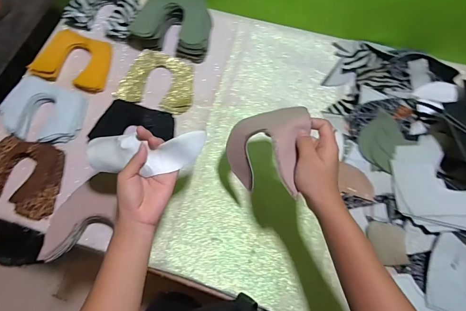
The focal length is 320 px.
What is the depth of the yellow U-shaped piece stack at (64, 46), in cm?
70.0
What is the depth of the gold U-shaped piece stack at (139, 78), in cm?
68.6
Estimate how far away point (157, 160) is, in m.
0.43
